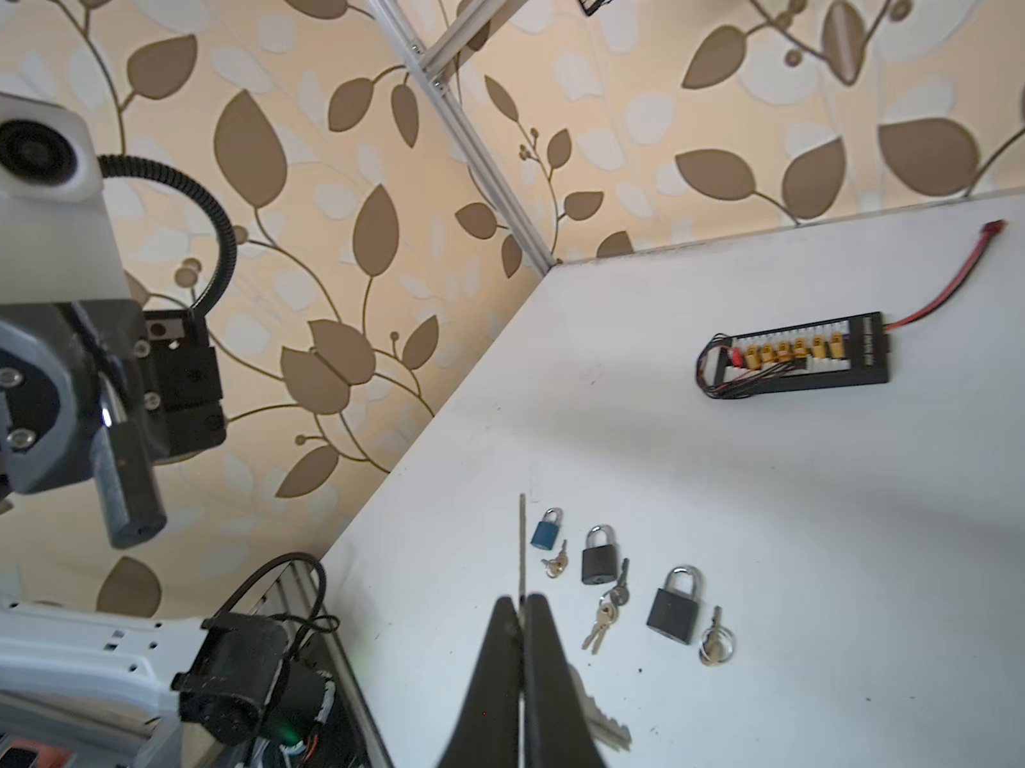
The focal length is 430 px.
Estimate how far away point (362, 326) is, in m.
0.779
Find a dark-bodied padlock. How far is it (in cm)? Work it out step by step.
Position in the image: (671, 617)
Endpoints: (666, 635), (689, 567)
Apparent size = sqrt((689 - 666)^2 + (635 - 567)^2) = 72 px
Real size: about 5.4 cm
Depth = focal length * real size / apparent size = 430 * 5.4 / 72 = 32.2 cm
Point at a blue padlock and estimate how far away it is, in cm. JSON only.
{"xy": [548, 529], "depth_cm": 45.6}
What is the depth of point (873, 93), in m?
0.445
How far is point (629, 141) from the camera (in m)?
0.654
